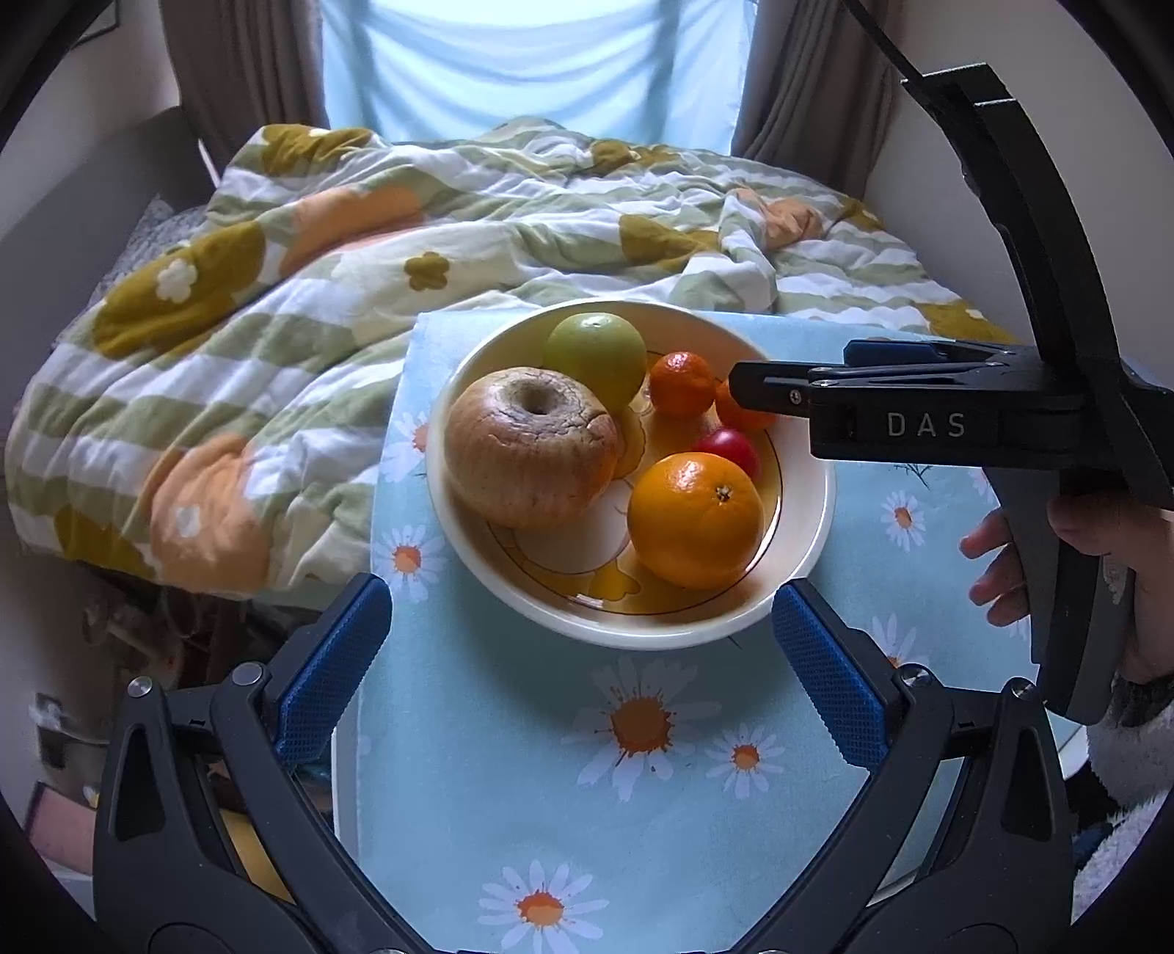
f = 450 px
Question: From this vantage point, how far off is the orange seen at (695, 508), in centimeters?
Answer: 16.7 centimeters

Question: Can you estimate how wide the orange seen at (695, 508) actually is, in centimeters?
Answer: 5.6 centimeters

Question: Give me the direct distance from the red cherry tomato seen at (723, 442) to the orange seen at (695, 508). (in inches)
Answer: 2.4 inches

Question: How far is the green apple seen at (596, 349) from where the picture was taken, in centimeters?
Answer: 21.8 centimeters

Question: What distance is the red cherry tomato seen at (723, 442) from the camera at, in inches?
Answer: 8.5 inches

